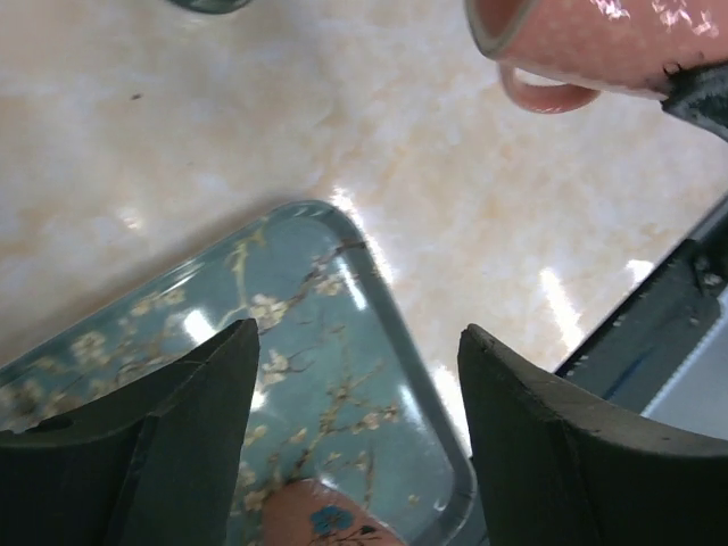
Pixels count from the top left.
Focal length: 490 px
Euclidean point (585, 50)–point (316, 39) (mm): 219
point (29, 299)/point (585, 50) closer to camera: point (585, 50)
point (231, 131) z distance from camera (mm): 298
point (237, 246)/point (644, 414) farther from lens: point (644, 414)
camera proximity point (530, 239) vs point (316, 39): point (316, 39)
